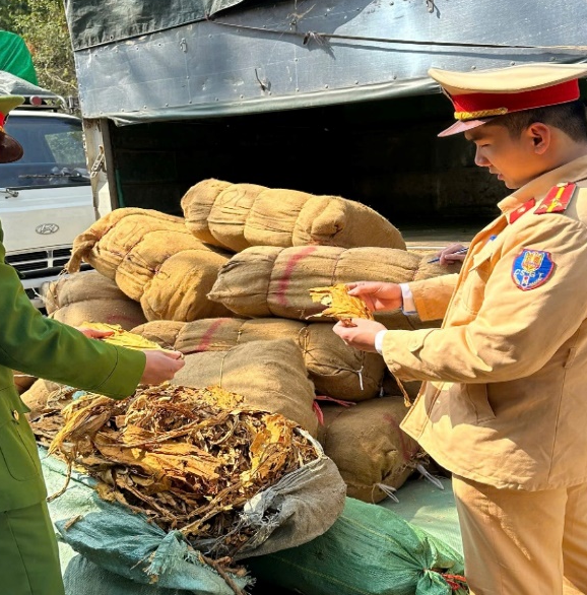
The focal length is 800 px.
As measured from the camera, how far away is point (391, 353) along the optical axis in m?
2.18

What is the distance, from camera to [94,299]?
457cm

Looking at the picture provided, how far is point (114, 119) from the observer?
5.53m

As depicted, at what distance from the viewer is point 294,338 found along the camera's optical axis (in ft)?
12.2

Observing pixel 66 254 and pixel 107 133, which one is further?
pixel 66 254

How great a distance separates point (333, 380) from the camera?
365 cm

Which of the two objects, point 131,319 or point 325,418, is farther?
point 131,319

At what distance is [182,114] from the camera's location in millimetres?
5211

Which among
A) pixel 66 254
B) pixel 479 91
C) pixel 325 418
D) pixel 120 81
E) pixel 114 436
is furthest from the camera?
pixel 66 254

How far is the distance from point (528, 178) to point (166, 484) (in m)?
1.32

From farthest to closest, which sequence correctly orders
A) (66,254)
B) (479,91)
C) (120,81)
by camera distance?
(66,254) → (120,81) → (479,91)

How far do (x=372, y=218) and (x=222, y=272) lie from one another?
0.84 metres

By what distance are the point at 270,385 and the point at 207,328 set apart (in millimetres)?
853

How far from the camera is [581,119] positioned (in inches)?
83.4

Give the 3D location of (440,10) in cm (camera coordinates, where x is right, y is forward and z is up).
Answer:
(77, 422, 151)

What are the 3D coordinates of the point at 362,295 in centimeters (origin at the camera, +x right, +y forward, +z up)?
(23, 269, 1)

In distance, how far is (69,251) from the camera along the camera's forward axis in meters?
7.14

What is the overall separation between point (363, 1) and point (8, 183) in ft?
13.2

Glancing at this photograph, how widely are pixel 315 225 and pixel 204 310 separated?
2.33ft

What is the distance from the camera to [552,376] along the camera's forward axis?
2.06 meters

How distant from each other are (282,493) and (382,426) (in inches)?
47.0

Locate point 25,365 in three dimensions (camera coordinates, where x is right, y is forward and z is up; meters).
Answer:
(-0.63, 1.89, -0.16)

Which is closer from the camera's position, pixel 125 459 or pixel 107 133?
pixel 125 459
